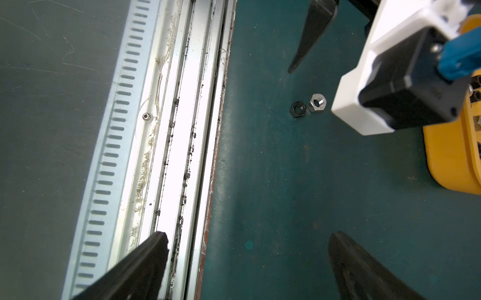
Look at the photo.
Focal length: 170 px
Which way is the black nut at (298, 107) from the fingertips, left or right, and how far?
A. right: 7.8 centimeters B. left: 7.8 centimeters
A. right: 7.8 centimeters
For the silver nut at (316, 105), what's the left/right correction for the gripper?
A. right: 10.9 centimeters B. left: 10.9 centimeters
A. right: 10.9 centimeters
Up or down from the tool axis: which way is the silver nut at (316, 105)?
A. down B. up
B. up
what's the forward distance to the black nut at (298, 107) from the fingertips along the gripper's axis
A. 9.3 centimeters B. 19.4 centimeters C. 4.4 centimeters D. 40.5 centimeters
B. 19.4 centimeters
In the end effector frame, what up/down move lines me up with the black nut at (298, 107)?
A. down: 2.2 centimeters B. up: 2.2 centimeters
B. up: 2.2 centimeters
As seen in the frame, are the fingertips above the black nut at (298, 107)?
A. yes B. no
B. no
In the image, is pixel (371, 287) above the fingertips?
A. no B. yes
A. no
